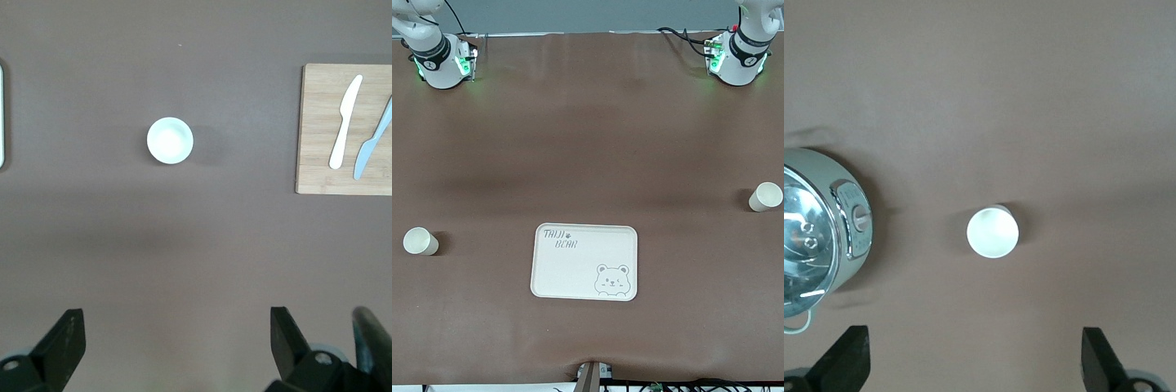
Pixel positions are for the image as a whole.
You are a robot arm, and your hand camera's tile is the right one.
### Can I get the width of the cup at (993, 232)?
About 0.078 m.

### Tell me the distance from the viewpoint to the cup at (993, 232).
About 0.543 m.

